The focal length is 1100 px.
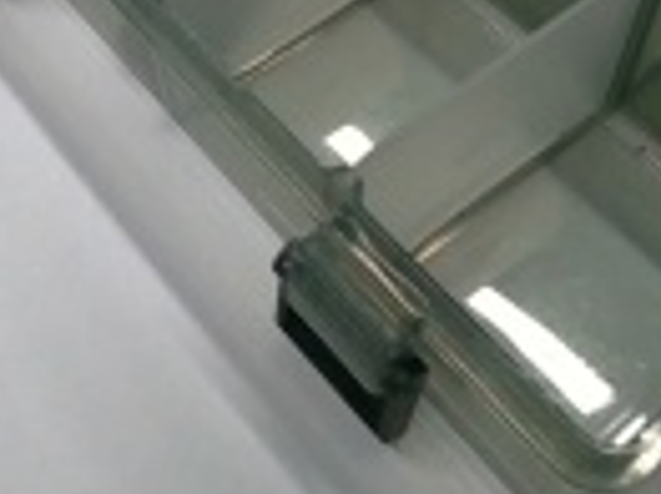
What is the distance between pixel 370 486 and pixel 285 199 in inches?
1.83

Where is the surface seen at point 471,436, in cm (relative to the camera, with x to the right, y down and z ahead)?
(2.0, 2.7, 16.4)

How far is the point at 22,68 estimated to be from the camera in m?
0.21

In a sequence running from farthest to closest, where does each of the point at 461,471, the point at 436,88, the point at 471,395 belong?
the point at 436,88 → the point at 461,471 → the point at 471,395

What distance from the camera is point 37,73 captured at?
0.678 feet

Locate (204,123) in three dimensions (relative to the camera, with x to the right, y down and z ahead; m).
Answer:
(-0.022, -0.021, 0.184)

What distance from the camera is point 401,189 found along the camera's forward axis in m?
0.16

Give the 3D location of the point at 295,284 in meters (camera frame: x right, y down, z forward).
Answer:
(-0.005, 0.005, 0.156)

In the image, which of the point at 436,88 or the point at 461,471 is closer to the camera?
the point at 461,471

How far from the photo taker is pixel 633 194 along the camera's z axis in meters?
0.19

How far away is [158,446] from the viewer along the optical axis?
0.571ft

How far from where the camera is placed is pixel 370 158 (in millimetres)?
147

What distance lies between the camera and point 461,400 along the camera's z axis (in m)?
0.15

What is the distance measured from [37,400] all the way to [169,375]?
0.070 feet

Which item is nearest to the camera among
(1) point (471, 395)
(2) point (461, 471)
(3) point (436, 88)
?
(1) point (471, 395)

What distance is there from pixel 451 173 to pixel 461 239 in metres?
0.02

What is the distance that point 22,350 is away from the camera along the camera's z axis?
0.594ft

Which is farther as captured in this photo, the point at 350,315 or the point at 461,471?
the point at 461,471

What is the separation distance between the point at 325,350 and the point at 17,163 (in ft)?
0.23

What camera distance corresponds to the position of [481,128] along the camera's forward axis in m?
0.17

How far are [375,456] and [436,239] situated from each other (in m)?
0.04

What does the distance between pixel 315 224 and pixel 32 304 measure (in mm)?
59
